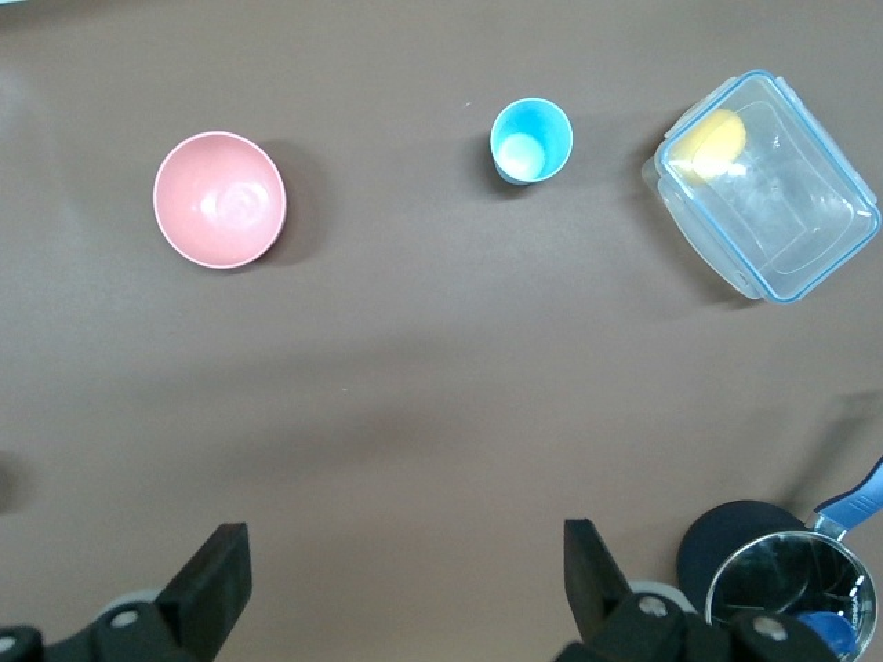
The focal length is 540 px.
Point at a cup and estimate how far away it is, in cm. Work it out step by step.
Position in the image: (531, 134)
Edges: (531, 98), (531, 182)
Size in pixels = 182 - 98 = 84 px
Real size ≈ 8.5 cm
Depth = focal length × real size / size in pixels = 540 × 8.5 / 84 = 54.6 cm
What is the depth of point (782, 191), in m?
0.53
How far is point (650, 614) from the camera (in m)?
0.10
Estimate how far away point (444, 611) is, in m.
0.63
